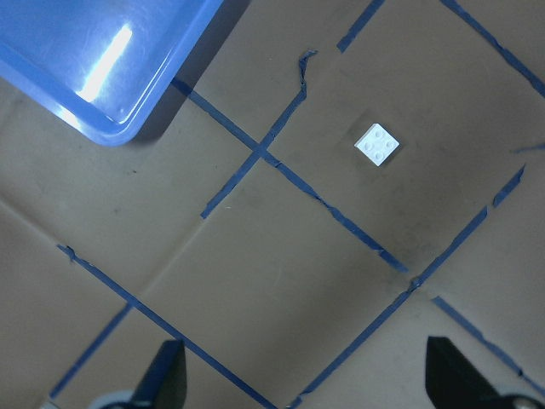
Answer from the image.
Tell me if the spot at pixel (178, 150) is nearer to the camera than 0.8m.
yes
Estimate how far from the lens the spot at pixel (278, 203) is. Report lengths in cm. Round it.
45cm
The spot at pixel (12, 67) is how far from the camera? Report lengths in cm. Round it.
41cm
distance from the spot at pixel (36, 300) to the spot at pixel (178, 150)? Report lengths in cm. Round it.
26cm
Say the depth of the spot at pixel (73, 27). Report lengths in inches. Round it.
17in
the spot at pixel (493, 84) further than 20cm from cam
yes
